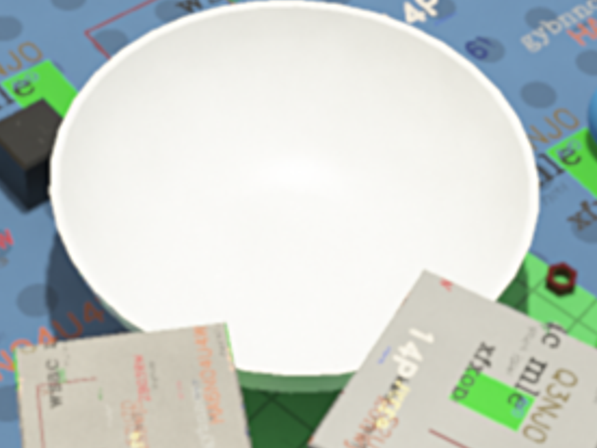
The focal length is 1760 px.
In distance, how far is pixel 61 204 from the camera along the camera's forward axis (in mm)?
689

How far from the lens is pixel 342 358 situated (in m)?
0.72

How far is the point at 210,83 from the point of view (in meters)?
0.77

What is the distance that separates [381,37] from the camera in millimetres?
764

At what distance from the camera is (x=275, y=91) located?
78.1 cm
